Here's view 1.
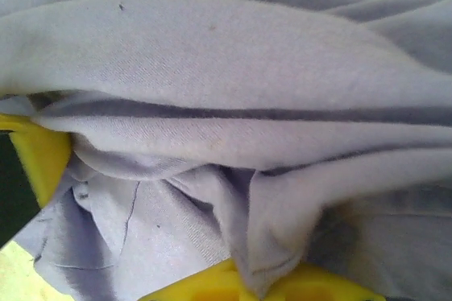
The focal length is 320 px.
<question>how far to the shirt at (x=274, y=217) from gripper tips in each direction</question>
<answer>Right: 3 millimeters, up: 23 millimeters and back: 6 millimeters.</answer>
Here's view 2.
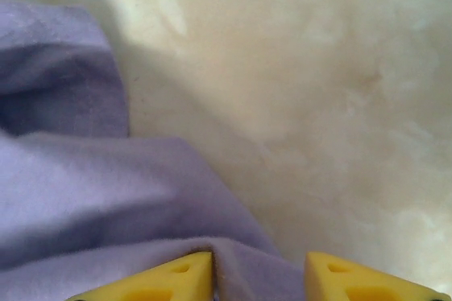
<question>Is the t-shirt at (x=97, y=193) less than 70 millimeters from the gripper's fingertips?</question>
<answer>Yes.</answer>
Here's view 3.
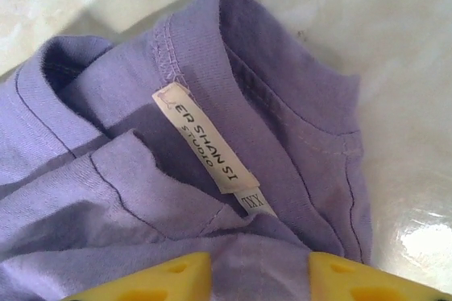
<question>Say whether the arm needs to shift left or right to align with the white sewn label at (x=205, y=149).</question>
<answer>Left.</answer>
